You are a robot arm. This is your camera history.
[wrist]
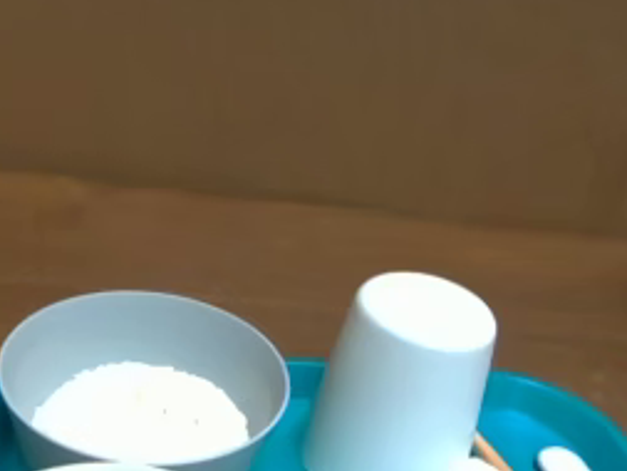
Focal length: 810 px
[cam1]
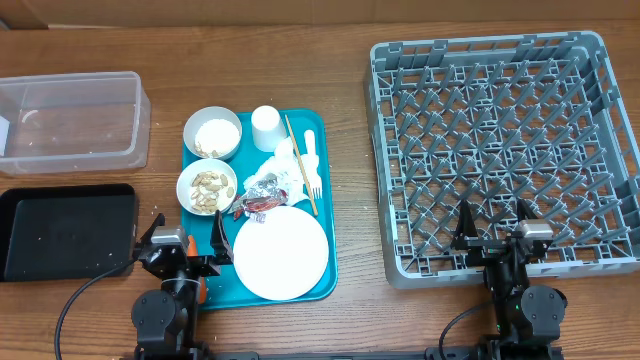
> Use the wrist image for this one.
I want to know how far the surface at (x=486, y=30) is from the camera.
The surface at (x=486, y=30) lies at roughly 594 mm from the camera.
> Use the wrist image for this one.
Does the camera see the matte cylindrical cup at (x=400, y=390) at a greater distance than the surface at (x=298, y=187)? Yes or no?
no
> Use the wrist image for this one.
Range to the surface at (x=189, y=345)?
The distance from the camera to the surface at (x=189, y=345) is 367 mm.
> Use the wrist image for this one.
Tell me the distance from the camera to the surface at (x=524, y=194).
From the lens, the surface at (x=524, y=194) is about 650 mm away.
